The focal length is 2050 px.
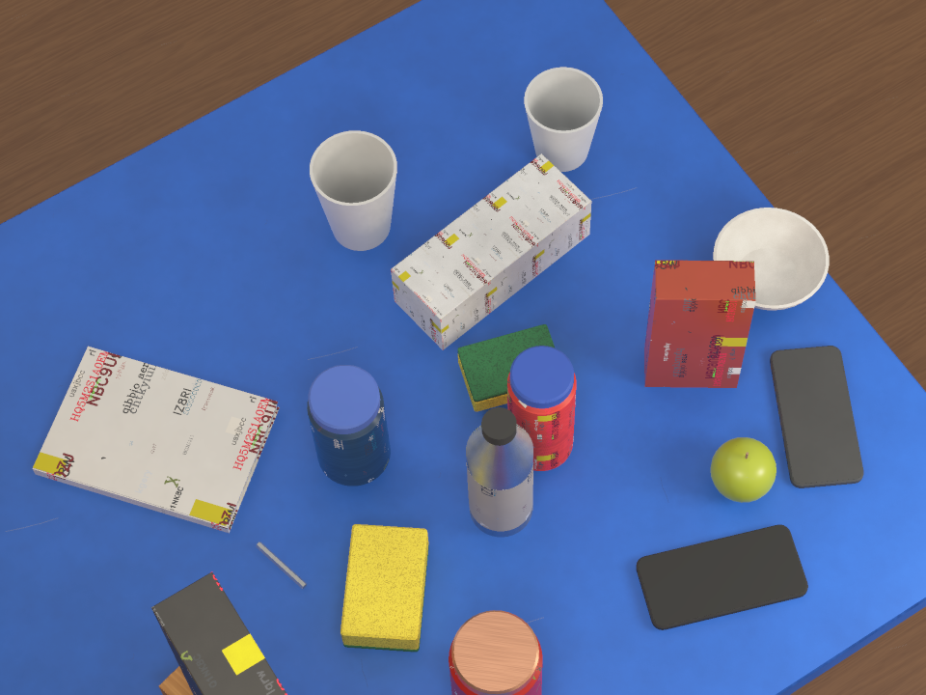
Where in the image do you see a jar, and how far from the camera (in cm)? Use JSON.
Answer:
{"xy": [496, 656], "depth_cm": 172.3}

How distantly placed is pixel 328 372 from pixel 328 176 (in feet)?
0.834

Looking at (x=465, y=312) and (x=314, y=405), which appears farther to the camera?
(x=465, y=312)

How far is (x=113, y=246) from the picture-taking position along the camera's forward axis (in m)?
2.043

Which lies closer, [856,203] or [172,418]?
[172,418]

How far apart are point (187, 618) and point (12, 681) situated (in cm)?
39.8

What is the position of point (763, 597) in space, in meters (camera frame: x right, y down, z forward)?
(0.272, 0.226, 1.853)

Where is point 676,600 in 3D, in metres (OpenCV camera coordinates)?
(0.193, 0.229, 1.853)

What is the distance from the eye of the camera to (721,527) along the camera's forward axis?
189.2 cm

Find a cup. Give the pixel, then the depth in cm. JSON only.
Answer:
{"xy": [356, 180], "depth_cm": 202.7}

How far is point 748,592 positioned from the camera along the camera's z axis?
6.086ft

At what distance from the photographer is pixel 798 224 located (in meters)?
1.999

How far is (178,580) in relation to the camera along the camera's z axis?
188.3cm

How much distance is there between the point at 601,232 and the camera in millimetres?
2036

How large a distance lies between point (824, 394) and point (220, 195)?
2.076 feet

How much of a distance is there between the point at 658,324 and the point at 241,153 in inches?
19.82

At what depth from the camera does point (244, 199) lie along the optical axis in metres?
2.064

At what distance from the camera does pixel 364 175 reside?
6.626 feet
